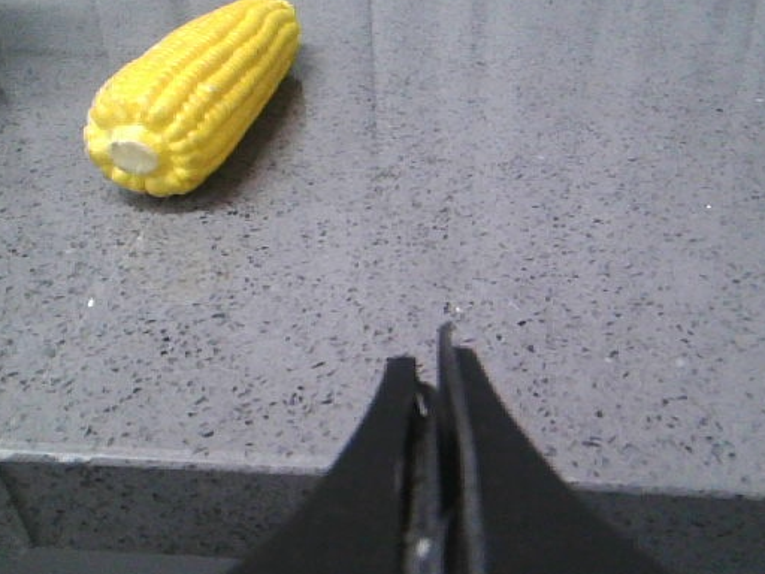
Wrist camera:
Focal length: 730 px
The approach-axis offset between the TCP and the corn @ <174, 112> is 0.163 m.
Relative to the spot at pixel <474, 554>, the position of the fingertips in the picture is higher.
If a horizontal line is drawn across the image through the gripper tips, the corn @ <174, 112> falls above it.
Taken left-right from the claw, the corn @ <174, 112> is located 0.093 m left.
